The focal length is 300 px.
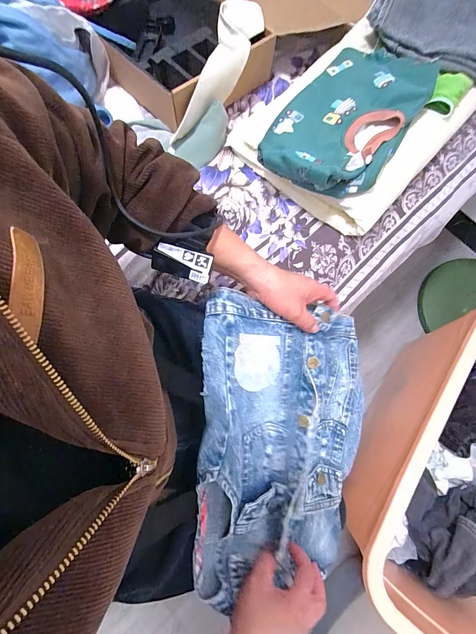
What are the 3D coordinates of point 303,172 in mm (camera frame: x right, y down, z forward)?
(101, -224, 470)

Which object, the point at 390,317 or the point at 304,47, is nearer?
the point at 304,47

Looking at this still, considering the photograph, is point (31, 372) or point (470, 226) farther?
point (470, 226)

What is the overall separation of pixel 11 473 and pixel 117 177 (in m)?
0.257

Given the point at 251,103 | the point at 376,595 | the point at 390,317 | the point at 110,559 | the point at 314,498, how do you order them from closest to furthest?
1. the point at 110,559
2. the point at 314,498
3. the point at 376,595
4. the point at 251,103
5. the point at 390,317

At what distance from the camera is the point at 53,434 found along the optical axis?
16.2cm

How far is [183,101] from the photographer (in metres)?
0.545

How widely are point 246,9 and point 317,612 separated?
3.285 feet

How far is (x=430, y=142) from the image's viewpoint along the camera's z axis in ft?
1.774

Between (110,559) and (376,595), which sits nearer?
(110,559)

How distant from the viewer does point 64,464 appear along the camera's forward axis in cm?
16.8

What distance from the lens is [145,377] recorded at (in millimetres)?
219

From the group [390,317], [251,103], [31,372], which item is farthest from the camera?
[390,317]

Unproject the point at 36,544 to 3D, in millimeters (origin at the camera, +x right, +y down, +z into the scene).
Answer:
(-91, 104, 137)

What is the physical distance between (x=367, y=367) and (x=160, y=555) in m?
0.909

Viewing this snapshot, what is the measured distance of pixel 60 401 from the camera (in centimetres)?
15.3

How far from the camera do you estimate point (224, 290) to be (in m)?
0.383

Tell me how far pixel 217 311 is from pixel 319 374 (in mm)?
177

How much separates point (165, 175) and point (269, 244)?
0.271 m

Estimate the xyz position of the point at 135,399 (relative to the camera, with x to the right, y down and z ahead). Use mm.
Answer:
(-71, 58, 211)

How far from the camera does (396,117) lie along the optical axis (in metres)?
0.496

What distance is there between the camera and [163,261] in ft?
1.117

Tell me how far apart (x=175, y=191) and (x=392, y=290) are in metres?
0.942
